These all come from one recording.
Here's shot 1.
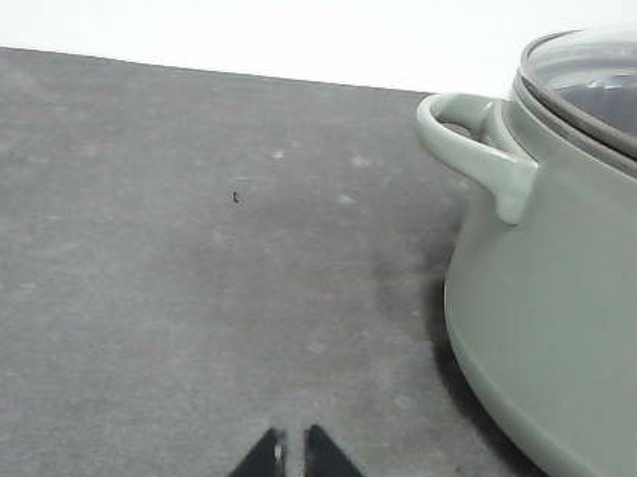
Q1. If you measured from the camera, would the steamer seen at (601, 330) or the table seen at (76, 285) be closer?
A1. the steamer

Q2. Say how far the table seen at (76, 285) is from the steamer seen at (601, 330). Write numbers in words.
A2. two hundred fifty-eight millimetres

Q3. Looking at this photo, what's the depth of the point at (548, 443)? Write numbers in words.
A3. two hundred forty-seven millimetres

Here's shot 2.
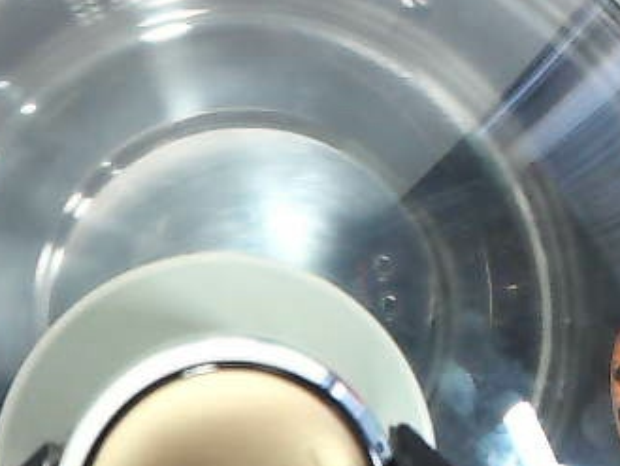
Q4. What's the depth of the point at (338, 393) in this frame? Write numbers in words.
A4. one hundred five millimetres

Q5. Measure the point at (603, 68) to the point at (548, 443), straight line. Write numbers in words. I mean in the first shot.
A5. one hundred eighty-eight millimetres

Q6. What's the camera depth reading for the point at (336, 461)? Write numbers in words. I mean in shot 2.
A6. one hundred three millimetres

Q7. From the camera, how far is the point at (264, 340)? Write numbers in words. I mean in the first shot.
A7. three hundred thirty-five millimetres

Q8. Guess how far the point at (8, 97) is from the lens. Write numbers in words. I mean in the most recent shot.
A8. two hundred twenty-two millimetres

